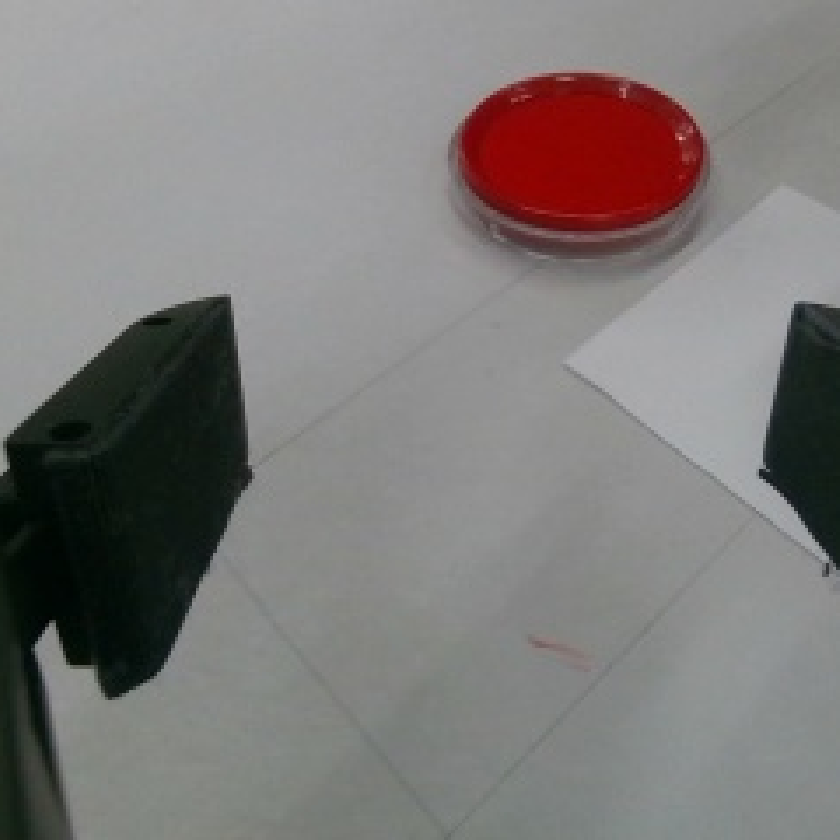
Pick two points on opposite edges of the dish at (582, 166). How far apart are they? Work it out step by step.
True span ≈ 7.5 cm
Opposite edges: (456, 159), (705, 159)
Span in the image = 705 − 456 = 249 px
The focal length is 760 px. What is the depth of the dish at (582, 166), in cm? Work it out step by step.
Depth = focal length × true span ÷ span in the image = 760 × 7.5 ÷ 249 = 22.9 cm
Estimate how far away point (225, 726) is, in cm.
15.2
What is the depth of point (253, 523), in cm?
17.9
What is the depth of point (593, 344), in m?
0.206
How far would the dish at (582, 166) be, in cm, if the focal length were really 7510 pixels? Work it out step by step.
Depth = focal length × true span ÷ span in the image = 7510 × 7.5 ÷ 249 = 226.2 cm
